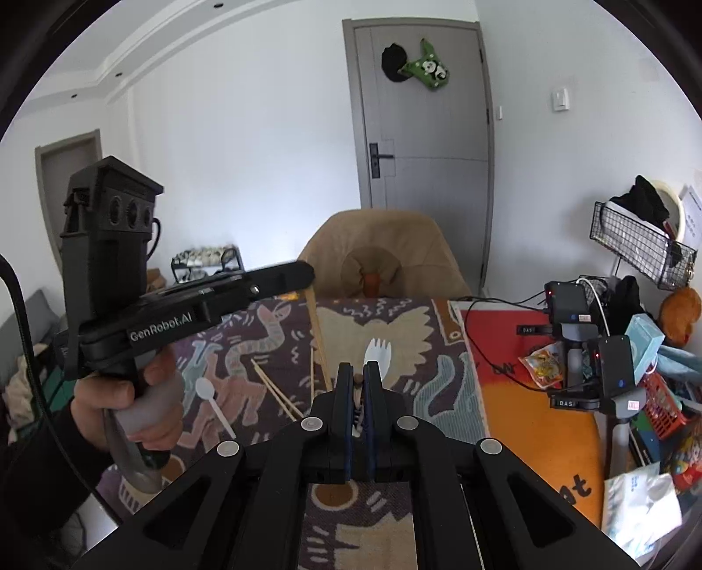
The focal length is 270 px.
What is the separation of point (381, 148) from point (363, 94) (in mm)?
380

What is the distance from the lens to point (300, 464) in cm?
6.2

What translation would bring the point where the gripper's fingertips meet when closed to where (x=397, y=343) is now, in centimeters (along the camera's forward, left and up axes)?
(38.1, -8.0, -4.3)

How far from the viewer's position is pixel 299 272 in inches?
6.06

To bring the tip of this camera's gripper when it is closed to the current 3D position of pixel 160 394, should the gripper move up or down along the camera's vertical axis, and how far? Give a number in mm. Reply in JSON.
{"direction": "down", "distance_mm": 23}

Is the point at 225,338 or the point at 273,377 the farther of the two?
the point at 225,338

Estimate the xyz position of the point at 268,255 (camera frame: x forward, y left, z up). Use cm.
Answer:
(199.5, 66.8, 35.8)

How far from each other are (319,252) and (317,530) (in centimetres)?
75.5

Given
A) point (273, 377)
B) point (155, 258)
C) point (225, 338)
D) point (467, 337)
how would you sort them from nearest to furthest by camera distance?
point (273, 377) < point (467, 337) < point (225, 338) < point (155, 258)

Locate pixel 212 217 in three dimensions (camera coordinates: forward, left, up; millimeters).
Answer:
(1864, 1135, 676)

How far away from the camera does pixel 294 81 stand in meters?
1.269

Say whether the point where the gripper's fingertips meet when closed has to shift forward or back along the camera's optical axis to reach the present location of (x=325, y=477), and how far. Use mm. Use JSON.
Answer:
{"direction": "back", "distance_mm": 63}

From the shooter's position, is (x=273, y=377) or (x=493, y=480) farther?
(x=273, y=377)

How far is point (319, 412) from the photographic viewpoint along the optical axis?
0.087 meters

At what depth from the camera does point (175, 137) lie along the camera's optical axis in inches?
59.01

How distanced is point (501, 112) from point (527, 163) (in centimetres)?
44.8

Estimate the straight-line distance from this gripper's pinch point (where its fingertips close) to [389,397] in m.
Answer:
0.035

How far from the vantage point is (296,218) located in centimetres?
180.7

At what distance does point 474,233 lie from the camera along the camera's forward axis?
1.689m

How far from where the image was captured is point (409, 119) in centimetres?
134.9

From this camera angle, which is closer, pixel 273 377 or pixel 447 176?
pixel 273 377

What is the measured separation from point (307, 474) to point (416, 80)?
1827 mm

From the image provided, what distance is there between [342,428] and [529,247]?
4.317 feet

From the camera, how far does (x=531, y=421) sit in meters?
0.323

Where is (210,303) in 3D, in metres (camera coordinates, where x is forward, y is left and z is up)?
(0.109, 0.065, 0.000)

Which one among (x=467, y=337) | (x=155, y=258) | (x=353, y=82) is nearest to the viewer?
(x=467, y=337)

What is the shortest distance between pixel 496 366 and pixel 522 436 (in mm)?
148
